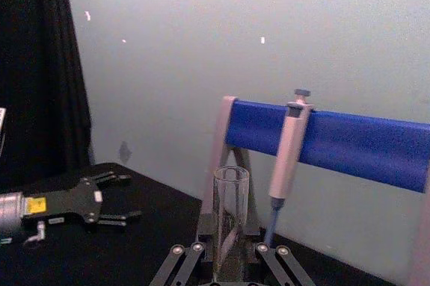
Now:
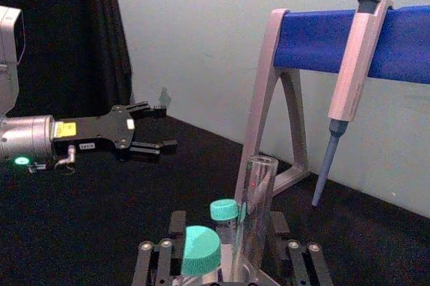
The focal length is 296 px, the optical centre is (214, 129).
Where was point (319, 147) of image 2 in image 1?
[267, 205]
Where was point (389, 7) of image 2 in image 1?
[312, 110]
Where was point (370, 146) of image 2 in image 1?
[308, 206]
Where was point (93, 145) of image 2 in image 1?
[61, 220]
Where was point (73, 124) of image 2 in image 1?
[43, 199]
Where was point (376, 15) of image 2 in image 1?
[301, 118]
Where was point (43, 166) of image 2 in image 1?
[8, 240]
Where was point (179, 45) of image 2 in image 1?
[140, 105]
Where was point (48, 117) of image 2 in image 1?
[19, 194]
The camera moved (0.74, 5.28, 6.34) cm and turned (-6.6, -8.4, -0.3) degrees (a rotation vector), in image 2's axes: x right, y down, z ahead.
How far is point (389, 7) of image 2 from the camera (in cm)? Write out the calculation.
Match in image 1: (312, 110)
Lens distortion: small
Corrected for the turn = (312, 110) rotated by (6.6, 8.4, 0.3) degrees = (365, 74)
Parallax in y = 74 - 7 = 67 px
Pixels from centre = 74 - 129 = -55 px
Depth = (focal length * move down - pixels from centre * move ahead) / parallax = (296 * 5.28 - (-55) * 6.34) / 67 = (1562.88 - (-348.7)) / 67 = 1911.58 / 67 = 28.5 cm
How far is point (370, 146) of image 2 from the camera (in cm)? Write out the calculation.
Match in image 1: (308, 206)
Lens distortion: small
Corrected for the turn = (308, 206) rotated by (6.6, 8.4, 0.3) degrees = (355, 175)
Parallax in y = 175 - 146 = 29 px
Pixels from centre = 175 - 129 = 46 px
Depth = (focal length * move down - pixels from centre * move ahead) / parallax = (296 * 5.28 - 46 * 6.34) / 29 = (1562.88 - 291.64) / 29 = 1271.24 / 29 = 43.8 cm
